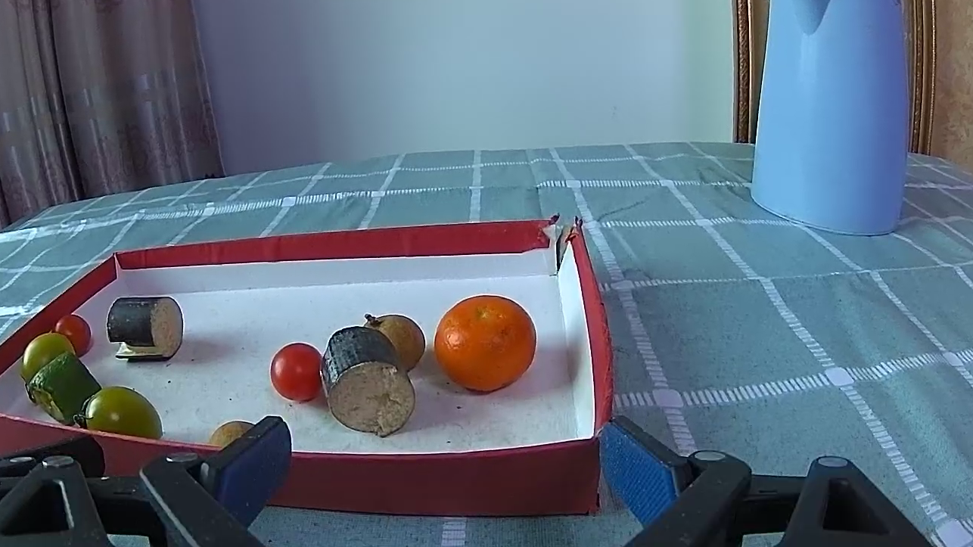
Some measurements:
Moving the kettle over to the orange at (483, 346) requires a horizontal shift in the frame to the left.
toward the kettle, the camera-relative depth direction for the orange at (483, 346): farther
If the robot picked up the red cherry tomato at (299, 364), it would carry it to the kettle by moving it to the right in the frame.
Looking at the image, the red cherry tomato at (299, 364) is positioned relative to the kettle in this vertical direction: down.
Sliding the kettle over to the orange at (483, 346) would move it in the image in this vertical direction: down.
